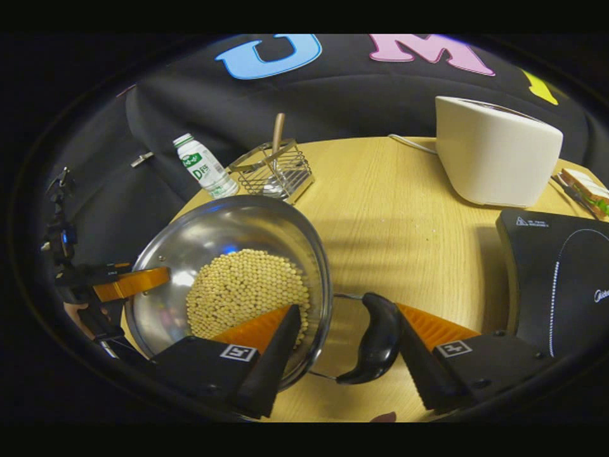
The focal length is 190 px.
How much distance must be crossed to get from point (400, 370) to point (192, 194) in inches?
38.43

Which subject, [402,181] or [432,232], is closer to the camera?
[432,232]

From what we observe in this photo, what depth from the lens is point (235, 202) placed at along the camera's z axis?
0.682ft

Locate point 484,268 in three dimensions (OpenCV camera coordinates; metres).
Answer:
(0.188, 0.045, 0.128)

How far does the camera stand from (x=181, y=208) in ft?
2.60

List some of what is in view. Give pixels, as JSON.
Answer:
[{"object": "cooktop", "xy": [568, 280]}]

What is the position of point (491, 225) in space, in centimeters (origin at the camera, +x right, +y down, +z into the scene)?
(23.9, -1.3, 15.5)

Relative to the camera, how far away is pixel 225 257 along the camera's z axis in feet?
0.76

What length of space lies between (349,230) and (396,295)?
0.348 ft

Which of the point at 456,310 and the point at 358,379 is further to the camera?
the point at 456,310

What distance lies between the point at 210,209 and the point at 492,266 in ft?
1.12

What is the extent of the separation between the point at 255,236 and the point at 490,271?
0.886 ft

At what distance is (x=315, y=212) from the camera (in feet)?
0.91

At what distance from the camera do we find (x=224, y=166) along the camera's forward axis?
740 mm

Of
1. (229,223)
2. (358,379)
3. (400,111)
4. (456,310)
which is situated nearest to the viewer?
(358,379)

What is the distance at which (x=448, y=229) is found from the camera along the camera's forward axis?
0.577 ft

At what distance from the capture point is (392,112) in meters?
0.44

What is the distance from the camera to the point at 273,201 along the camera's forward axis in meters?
0.18
